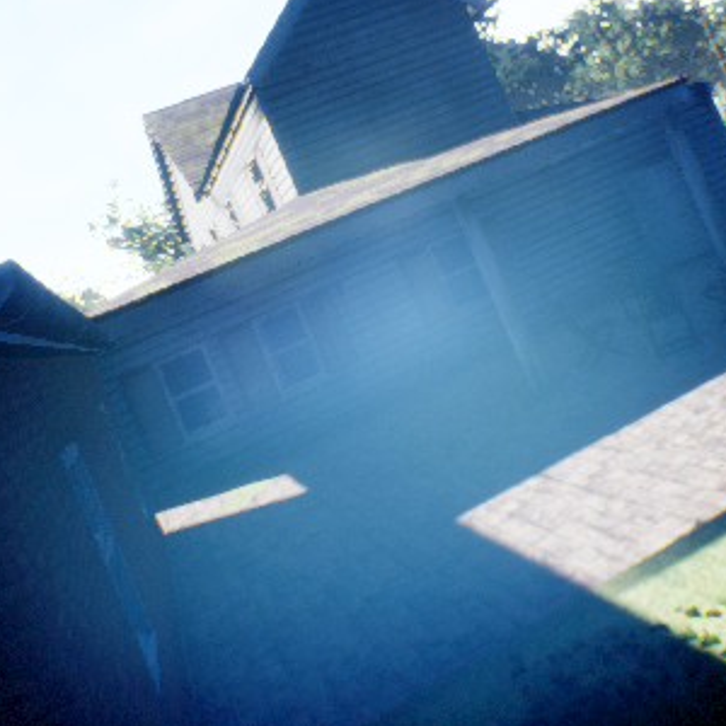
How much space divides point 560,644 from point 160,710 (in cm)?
261

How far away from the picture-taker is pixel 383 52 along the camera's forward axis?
15800mm

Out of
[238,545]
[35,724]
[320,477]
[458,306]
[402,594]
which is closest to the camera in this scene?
[35,724]

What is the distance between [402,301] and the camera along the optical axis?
16.0 metres

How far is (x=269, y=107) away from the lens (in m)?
15.1

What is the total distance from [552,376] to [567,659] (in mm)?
7336

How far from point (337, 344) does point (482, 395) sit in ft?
12.1

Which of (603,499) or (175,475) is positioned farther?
(175,475)

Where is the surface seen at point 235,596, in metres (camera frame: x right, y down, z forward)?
(-1.39, 2.47, 8.72)

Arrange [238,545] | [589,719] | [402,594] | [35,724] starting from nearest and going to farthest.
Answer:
[35,724] → [589,719] → [402,594] → [238,545]

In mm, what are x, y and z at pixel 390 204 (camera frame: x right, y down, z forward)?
(376, -2217, 10571)

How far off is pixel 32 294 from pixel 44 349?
2.85 m

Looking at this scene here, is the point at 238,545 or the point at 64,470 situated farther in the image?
the point at 238,545

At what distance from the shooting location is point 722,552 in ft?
19.5

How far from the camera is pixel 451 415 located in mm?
12570

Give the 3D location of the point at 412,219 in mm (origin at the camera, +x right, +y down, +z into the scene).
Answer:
(1020, -3044, 16010)

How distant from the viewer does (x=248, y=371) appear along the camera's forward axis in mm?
15063

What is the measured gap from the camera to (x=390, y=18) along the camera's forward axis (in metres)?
15.8

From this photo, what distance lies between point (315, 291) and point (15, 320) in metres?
13.0

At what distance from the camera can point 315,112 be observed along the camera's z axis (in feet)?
50.5

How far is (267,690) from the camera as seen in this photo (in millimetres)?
6435

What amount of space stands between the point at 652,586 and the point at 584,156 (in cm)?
1321
